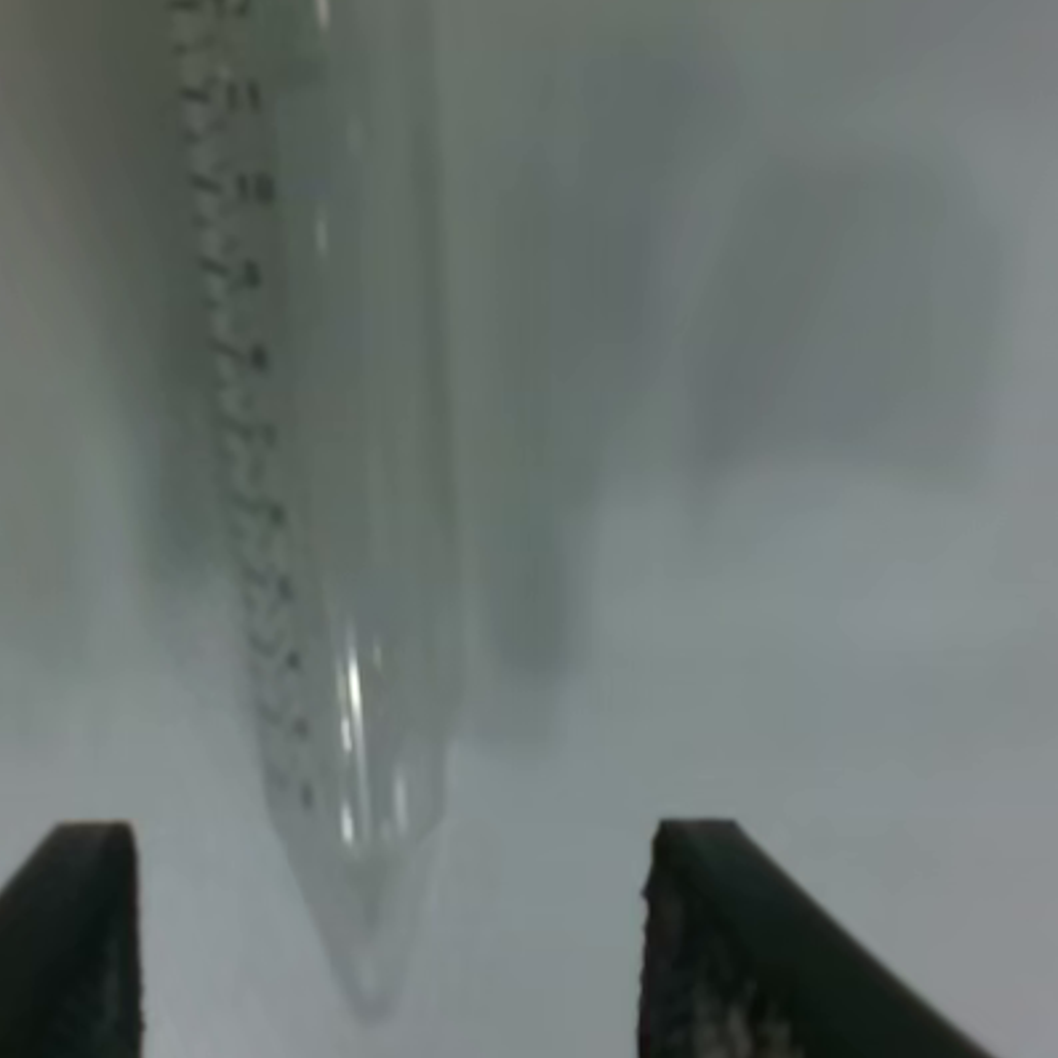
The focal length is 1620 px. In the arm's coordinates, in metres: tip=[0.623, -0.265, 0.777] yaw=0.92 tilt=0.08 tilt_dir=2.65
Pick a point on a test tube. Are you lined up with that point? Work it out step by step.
Test tube: pixel (331, 470)
Spot straight below the gripper: (355, 722)
Offset right in the picture ≈ -0.002 m
Offset up in the picture ≈ 0.026 m
Picture right, in the arm's axes = (cos(yaw), sin(yaw)) = (cos(0.92), sin(0.92)) = (0.606, 0.796)
Picture up, in the arm's axes = (-sin(yaw), cos(yaw)) = (-0.796, 0.606)
Move = offset right × picture right + offset up × picture up = -0.002 × (0.606, 0.796) + 0.026 × (-0.796, 0.606) = (-0.022, 0.014) m
Goal = tip + move = (0.623, -0.265) + (-0.022, 0.014) = (0.601, -0.251) m
Length of the move = √((-0.022)² + 0.014²) = 0.026 m
Lined up (within 0.02 m)? 0.026 ≥ 0.02, so no
